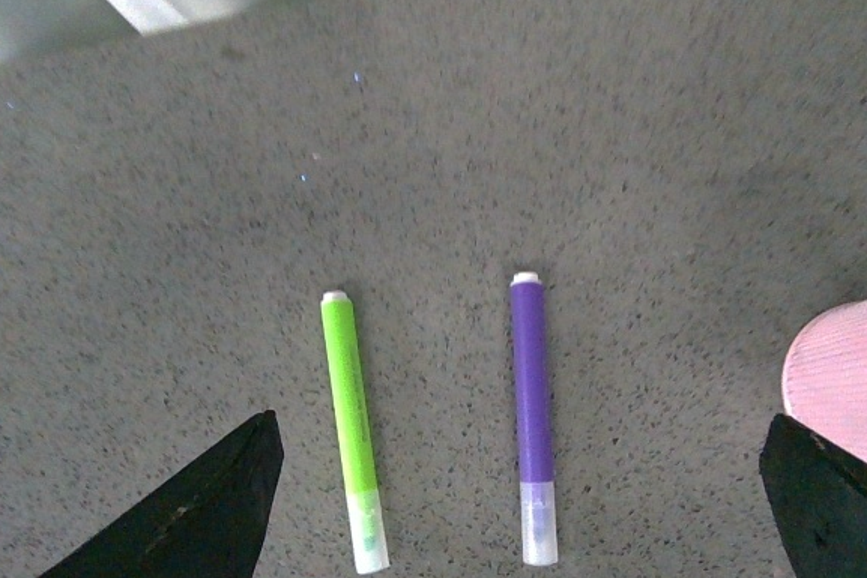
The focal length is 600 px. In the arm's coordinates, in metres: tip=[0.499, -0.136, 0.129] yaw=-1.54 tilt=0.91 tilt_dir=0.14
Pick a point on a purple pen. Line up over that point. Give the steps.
Purple pen: at (538, 512)
Where the gripper would land: (526, 508)
Error right in the picture: about 0.005 m
Error up in the picture: about -0.001 m
Picture right, in the arm's axes = (cos(yaw), sin(yaw)) = (cos(-1.54), sin(-1.54)) = (0.031, -1.000)
Picture up, in the arm's axes = (-sin(yaw), cos(yaw)) = (1.000, 0.031)
Move = error right * picture right + error up * picture up = 0.005 * (0.031, -1.000) + (-0.001) * (1.000, 0.031) = (-0.001, -0.005) m
Target = tip + move = (0.499, -0.136) + (-0.001, -0.005) = (0.498, -0.141) m
Length of the move = sqrt((-0.001)^2 + (-0.005)^2) = 0.005 m
Lined up to begin with (within 0.02 m)? 0.005 < 0.02, so yes
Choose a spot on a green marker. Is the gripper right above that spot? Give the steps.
Green marker: at (371, 557)
Where the gripper would land: (526, 508)
Error right in the picture: about -0.070 m
Error up in the picture: about -0.022 m
Picture right, in the arm's axes = (cos(yaw), sin(yaw)) = (cos(-1.54), sin(-1.54)) = (0.031, -1.000)
Picture up, in the arm's axes = (-sin(yaw), cos(yaw)) = (1.000, 0.031)
Move = error right * picture right + error up * picture up = -0.070 * (0.031, -1.000) + (-0.022) * (1.000, 0.031) = (-0.024, 0.069) m
Target = tip + move = (0.499, -0.136) + (-0.024, 0.069) = (0.475, -0.067) m
Length of the move = sqrt((-0.024)^2 + 0.069^2) = 0.073 m
Lined up (within 0.02 m)? 0.073 >= 0.02, so no
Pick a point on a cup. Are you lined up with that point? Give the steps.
Cup: at (861, 367)
Where the gripper would land: (526, 508)
Error right in the picture: about 0.119 m
Error up in the picture: about 0.043 m
Picture right, in the arm's axes = (cos(yaw), sin(yaw)) = (cos(-1.54), sin(-1.54)) = (0.031, -1.000)
Picture up, in the arm's axes = (-sin(yaw), cos(yaw)) = (1.000, 0.031)
Move = error right * picture right + error up * picture up = 0.119 * (0.031, -1.000) + 0.043 * (1.000, 0.031) = (0.047, -0.118) m
Target = tip + move = (0.499, -0.136) + (0.047, -0.118) = (0.546, -0.254) m
Length of the move = sqrt(0.047^2 + (-0.118)^2) = 0.127 m
Lined up (within 0.02 m)? 0.127 >= 0.02, so no
